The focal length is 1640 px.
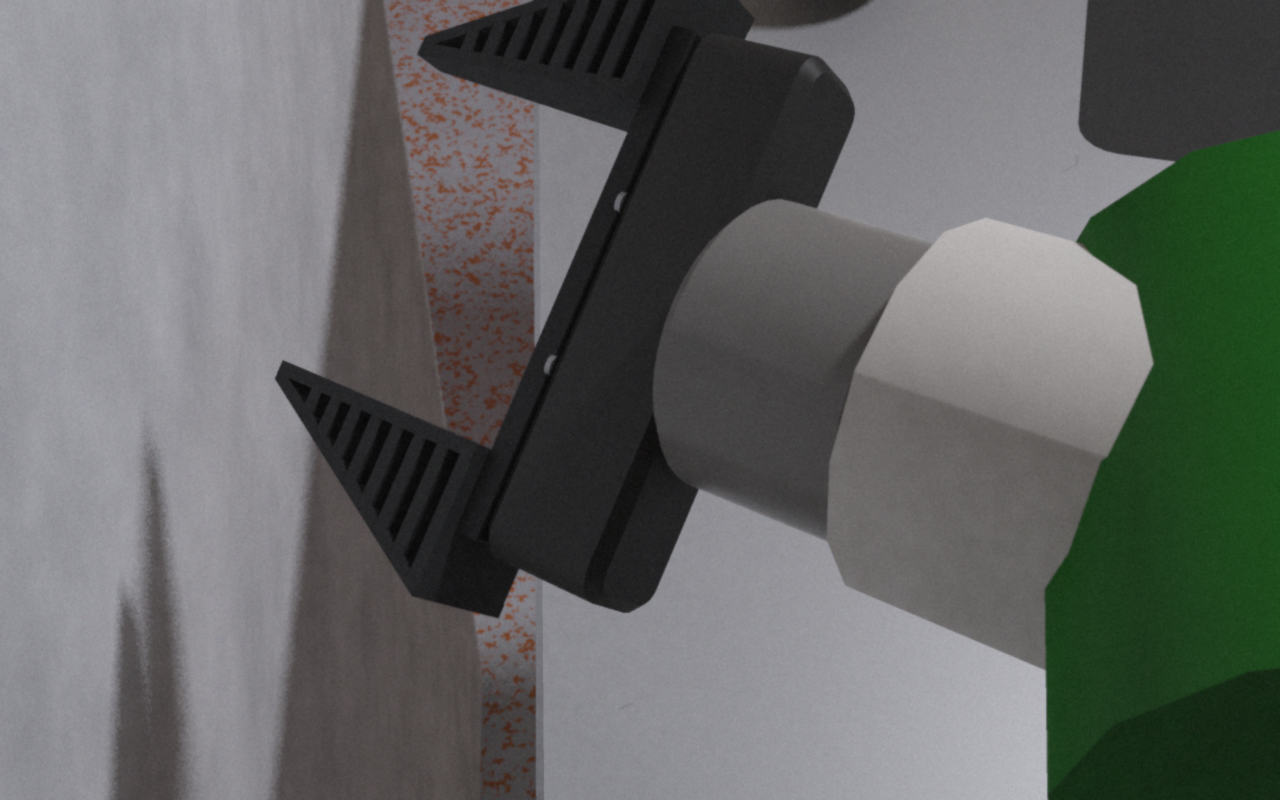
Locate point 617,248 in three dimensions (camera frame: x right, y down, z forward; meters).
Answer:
(-0.004, -0.029, 0.308)

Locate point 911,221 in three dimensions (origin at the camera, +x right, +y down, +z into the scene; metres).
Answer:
(0.088, -0.058, 0.527)

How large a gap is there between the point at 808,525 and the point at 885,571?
2.2 centimetres

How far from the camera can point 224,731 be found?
47.4 centimetres

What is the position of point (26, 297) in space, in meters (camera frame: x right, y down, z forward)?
(-0.121, -0.020, 0.322)

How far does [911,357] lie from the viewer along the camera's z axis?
0.824ft

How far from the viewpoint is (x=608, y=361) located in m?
0.303

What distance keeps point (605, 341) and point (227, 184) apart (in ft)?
0.792

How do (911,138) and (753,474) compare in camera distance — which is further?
(911,138)

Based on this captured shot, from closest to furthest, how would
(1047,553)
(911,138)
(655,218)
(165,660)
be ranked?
(1047,553) → (655,218) → (165,660) → (911,138)

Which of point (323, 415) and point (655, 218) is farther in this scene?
point (323, 415)

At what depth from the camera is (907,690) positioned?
1.346 feet

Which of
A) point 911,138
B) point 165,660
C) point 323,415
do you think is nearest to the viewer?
point 323,415

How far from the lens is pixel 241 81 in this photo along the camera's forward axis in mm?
532

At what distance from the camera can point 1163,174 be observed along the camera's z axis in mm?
257

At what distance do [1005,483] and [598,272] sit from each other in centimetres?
10.0

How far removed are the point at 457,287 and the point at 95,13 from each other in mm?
1413

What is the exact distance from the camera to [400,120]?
0.981m

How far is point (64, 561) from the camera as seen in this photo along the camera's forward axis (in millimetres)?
339

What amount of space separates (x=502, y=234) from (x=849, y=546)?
1.605 m

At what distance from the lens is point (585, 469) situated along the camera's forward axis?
299mm

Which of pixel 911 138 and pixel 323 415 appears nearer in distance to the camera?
pixel 323 415

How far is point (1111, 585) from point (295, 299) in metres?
0.444
